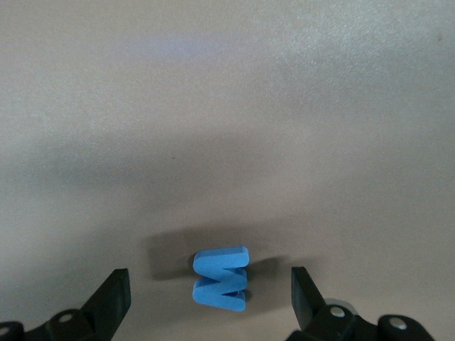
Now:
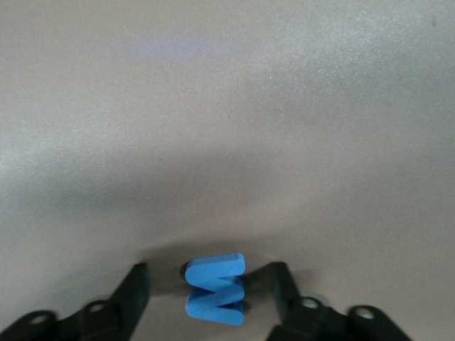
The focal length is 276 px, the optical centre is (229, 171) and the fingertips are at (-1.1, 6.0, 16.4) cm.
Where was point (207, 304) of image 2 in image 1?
[212, 292]
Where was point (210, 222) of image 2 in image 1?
[211, 208]
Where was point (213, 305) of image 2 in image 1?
[218, 293]
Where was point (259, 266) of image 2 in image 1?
[262, 258]
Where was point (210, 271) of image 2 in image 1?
[216, 262]
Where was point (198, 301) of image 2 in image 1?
[204, 289]
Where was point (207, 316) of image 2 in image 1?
[212, 302]
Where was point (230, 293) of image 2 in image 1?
[234, 283]
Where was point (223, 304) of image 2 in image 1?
[227, 292]
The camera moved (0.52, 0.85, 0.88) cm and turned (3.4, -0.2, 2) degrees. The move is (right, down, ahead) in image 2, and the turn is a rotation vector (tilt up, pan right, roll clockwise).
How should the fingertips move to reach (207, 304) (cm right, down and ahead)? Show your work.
Match in image 1: (212, 292)
Lens distortion: small
Corrected for the turn = (212, 292) rotated by (-3.4, 0.2, -2) degrees = (217, 313)
Shift in x = 217 - 207 = 10 px
Pixels from centre = 217 - 229 = -12 px
Depth = (focal length × move right - pixels from centre × move ahead) / shift = (276 × 0.52 - (-12) × 0.88) / 10 = (143.52 - (-10.56)) / 10 = 154.08 / 10 = 15.4 cm
Right of the camera = (x - centre x) × depth / focal length = (207 - 229) × 15.4 / 276 = -1.2 cm
Down from the camera = (y - centre y) × depth / focal length = (304 - 171) × 15.4 / 276 = 7.4 cm
Offset = (right, down, depth) - fingertips = (-1.2, 7.4, 15.4) - (-1.1, 6.0, 16.4) = (-0.1, 1.4, -1.0) cm
Between the fingers? maybe
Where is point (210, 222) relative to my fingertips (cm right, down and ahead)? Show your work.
Match in image 1: (211, 208)
Lens distortion: small
Corrected for the turn = (211, 208) rotated by (-3.4, 0.2, -2) degrees = (213, 225)
Shift in x = 213 - 210 = 3 px, too small to triangulate
Estimated depth ≈ 14.5 cm
Right of the camera = (x - centre x) × depth / focal length = (210 - 229) × 14.5 / 276 = -1.0 cm
Down from the camera = (y - centre y) × depth / focal length = (222 - 171) × 14.5 / 276 = 2.7 cm
Offset = (right, down, depth) - fingertips = (-1.0, 2.7, 14.5) - (-1.1, 6.0, 16.4) = (0.1, -3.3, -1.9) cm
Between the fingers? no
